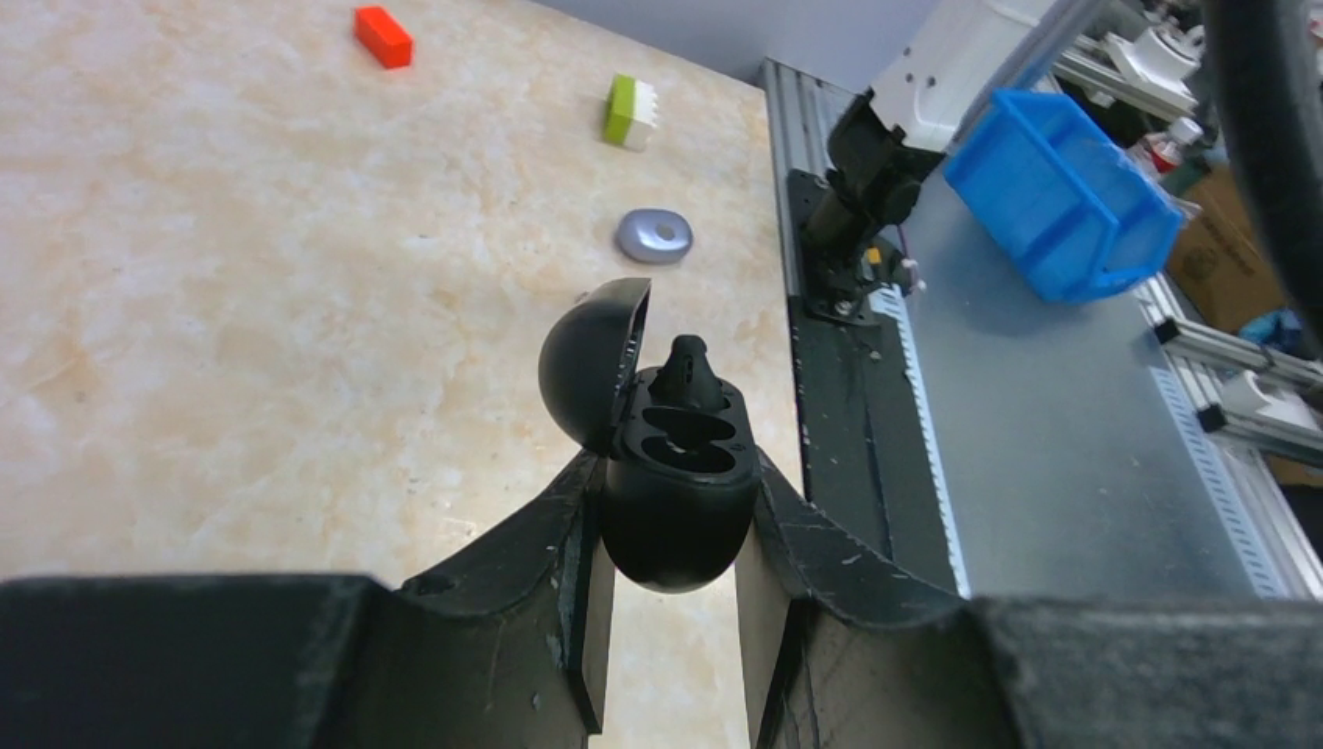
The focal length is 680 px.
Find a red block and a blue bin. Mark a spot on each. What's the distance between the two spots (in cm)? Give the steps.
Red block: pixel (378, 31), depth ≈ 56.3 cm
Blue bin: pixel (1067, 206), depth ≈ 70.1 cm
Offset in the image plane ≈ 67.2 cm
Depth offset = 70.1 - 56.3 = 13.8 cm
Straight-line distance = √(offset in the image plane² + depth offset²) = √(67.2² + 13.8²) = 68.6 cm
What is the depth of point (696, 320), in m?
0.549
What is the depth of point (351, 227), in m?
0.474
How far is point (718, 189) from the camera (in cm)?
65.5
